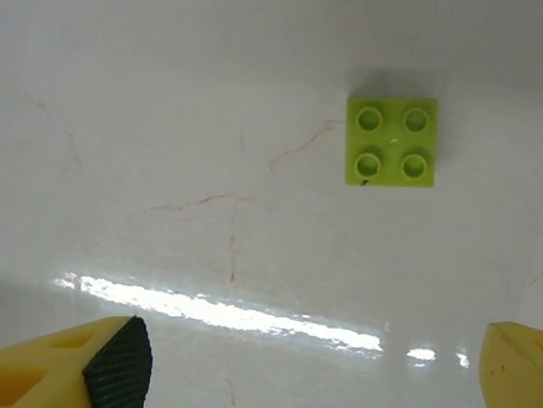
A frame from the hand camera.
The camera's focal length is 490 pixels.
<question>What is the distance between the camera and the surface at 81,16?
A: 675 millimeters
B: 364 millimeters
C: 196 millimeters</question>
<answer>C</answer>
<question>the camera and the surface at 263,140 less than 100 millimeters apart?
A: Yes
B: No</question>
<answer>B</answer>
<question>I'm trying to figure out if the surface at 280,314 or the surface at 425,160 is closer to the camera. Which?
A: the surface at 280,314
B: the surface at 425,160</question>
<answer>B</answer>
